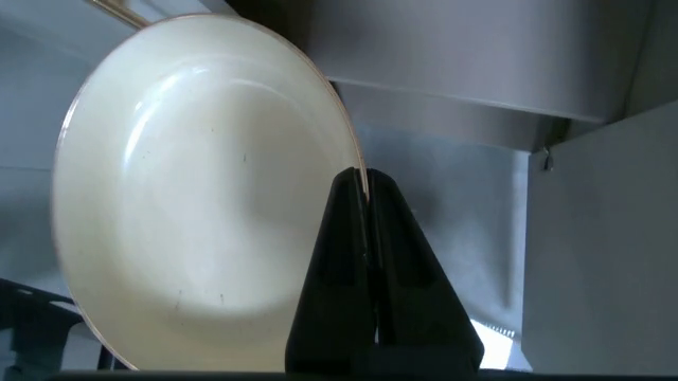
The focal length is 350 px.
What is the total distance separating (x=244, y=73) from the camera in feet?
0.490

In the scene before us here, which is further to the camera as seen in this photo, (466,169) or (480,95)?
(466,169)

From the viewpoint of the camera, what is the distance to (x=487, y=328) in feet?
2.690

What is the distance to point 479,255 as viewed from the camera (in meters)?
0.804

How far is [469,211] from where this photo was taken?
2.621ft

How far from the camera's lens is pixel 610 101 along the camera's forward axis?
1.227ft

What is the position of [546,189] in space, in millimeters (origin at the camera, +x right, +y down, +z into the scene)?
(332, 2, 554)

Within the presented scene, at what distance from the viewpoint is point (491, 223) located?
79.0 centimetres

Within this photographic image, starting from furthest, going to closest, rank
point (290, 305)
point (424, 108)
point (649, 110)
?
point (424, 108), point (649, 110), point (290, 305)

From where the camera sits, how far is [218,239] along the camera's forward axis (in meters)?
0.167

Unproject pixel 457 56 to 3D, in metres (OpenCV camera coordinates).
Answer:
(0.143, -0.160, 0.418)

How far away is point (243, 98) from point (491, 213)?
2.453ft

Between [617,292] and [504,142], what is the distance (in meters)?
0.359

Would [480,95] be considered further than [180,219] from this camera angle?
Yes

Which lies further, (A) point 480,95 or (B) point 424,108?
(B) point 424,108

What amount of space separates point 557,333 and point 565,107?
1.015 ft

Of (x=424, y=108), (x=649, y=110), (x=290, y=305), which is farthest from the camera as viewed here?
(x=424, y=108)

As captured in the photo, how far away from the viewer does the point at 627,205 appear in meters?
0.328

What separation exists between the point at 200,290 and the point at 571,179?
0.483m

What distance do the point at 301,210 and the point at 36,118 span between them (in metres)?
0.612

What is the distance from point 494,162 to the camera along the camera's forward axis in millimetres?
768

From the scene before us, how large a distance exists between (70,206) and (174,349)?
0.258ft

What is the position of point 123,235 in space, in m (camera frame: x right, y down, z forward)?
(-0.103, 0.022, 0.164)
